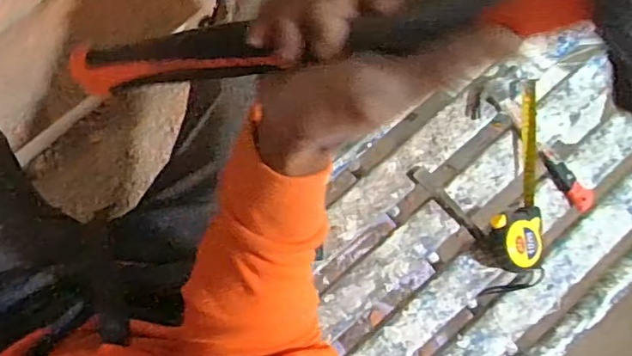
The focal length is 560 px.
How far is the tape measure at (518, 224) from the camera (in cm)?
88.9
